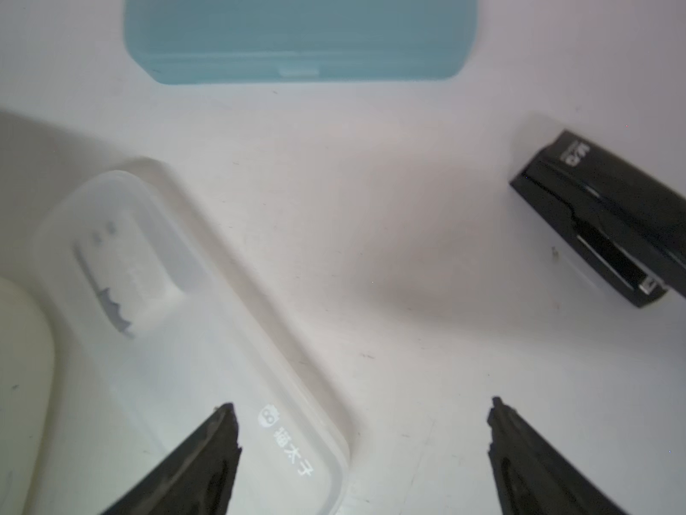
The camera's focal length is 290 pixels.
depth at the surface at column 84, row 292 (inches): 7
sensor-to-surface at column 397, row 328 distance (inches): 7
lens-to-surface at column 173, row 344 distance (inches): 7
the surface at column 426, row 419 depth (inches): 6
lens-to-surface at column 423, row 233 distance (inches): 7
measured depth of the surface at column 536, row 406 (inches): 6
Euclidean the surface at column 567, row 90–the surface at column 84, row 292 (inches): 13
